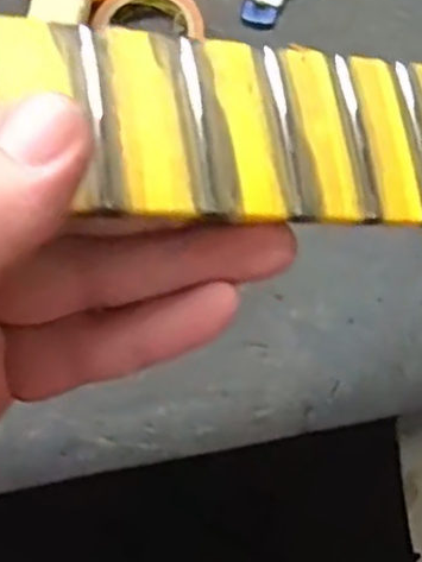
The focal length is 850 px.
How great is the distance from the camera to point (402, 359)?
0.358 m

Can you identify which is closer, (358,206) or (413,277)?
(358,206)

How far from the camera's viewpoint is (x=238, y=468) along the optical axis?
0.637 meters

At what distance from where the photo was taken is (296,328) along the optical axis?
1.186 feet

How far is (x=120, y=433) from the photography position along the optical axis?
0.359 m

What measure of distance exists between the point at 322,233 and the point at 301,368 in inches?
2.31

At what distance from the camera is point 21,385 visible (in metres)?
0.224

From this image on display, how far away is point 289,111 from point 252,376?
0.165 metres

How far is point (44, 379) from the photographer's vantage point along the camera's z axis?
223 millimetres

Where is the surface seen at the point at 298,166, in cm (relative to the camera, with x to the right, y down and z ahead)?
(2.2, -2.9, 21.2)

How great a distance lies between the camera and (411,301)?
36.3cm

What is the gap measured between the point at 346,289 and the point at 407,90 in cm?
13.7

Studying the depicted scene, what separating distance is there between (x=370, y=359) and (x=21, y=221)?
227 mm

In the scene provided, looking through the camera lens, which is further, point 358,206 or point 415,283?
point 415,283

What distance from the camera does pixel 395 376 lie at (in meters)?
0.357

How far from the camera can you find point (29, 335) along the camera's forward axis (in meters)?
0.220

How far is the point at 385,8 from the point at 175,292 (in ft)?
0.796

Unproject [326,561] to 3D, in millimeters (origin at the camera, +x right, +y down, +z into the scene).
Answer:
(82, 195, 610)

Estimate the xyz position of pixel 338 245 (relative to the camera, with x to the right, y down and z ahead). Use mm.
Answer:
(55, -16, 365)
